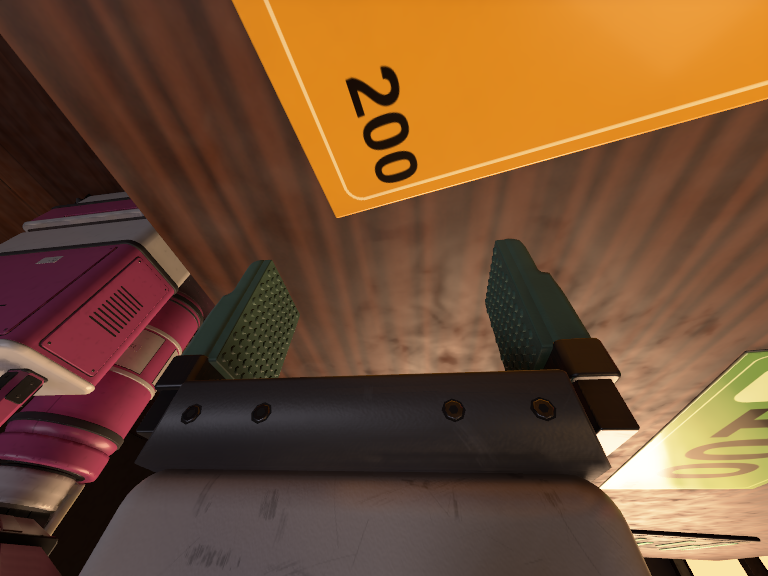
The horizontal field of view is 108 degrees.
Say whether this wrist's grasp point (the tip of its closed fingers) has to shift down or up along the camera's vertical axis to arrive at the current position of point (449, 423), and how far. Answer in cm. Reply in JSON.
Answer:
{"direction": "down", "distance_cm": 3.0}

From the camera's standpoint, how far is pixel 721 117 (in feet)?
0.451

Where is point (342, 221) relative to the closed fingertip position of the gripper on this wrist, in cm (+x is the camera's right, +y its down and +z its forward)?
(-2.8, -4.2, 5.5)

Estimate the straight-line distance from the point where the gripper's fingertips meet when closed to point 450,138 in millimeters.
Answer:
85

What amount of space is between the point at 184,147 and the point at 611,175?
0.243 metres

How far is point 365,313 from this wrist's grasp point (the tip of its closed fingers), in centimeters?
12.2

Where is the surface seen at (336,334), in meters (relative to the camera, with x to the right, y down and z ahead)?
(-0.046, 0.045, 0.272)

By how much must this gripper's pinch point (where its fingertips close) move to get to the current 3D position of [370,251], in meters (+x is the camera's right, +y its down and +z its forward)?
(-0.010, -0.024, 0.071)

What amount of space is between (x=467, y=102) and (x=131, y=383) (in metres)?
1.037

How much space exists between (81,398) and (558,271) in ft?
3.401

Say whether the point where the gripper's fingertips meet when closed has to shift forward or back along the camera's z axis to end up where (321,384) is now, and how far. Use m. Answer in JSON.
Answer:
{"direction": "back", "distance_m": 0.064}

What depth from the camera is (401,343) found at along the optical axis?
0.277 metres

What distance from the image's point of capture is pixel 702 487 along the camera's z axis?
1.818 ft

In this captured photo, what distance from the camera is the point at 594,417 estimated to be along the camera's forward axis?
6.1 cm

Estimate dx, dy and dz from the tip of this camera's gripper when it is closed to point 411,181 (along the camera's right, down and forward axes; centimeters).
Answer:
(1.6, -6.0, 3.2)

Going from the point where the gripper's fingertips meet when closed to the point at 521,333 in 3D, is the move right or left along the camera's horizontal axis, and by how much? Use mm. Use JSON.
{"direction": "right", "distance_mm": 44}

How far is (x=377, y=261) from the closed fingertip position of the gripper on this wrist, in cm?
7.9

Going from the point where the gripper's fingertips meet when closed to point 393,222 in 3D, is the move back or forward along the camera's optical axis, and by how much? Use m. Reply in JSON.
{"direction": "forward", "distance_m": 0.054}

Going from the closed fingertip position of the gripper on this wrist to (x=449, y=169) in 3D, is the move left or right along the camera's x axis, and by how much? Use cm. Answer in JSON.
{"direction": "right", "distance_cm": 3.7}

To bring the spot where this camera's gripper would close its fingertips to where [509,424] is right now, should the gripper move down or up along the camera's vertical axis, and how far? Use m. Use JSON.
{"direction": "down", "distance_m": 0.030}
